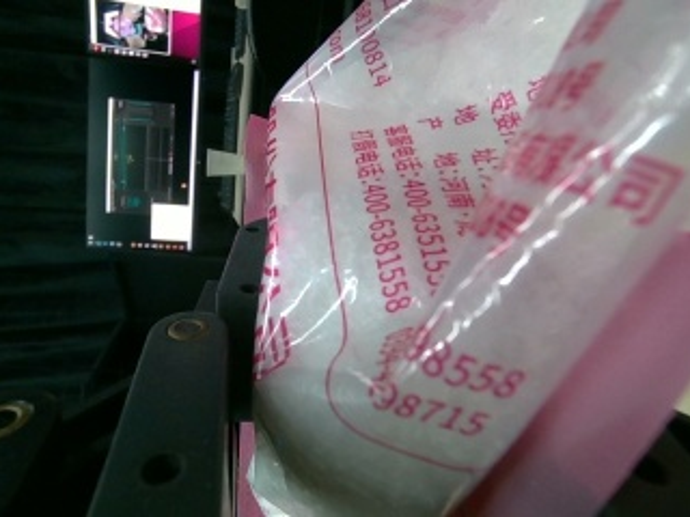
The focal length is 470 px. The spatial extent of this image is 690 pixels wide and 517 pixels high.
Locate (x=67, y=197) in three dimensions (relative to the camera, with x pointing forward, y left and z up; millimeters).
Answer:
(2087, 1291, 286)

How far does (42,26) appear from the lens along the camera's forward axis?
193.5 centimetres

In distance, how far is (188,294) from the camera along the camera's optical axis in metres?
2.05

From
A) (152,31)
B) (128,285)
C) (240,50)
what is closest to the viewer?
(240,50)

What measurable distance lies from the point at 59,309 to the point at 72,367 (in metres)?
0.30

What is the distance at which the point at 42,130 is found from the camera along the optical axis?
2.02 meters

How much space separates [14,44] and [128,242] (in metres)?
1.01

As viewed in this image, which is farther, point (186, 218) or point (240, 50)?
point (186, 218)

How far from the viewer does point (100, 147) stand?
6.095 ft

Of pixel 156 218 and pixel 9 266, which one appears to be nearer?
pixel 156 218

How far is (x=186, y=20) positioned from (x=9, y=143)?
98.5 centimetres

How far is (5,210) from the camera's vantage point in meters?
2.05

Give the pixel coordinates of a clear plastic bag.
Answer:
(458,268)

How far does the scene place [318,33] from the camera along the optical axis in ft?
4.20

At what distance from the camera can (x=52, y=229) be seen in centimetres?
210.0

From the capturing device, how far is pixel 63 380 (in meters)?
2.21

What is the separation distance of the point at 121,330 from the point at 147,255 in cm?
39.1

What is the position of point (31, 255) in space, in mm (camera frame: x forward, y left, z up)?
(2100, 1481, 15)
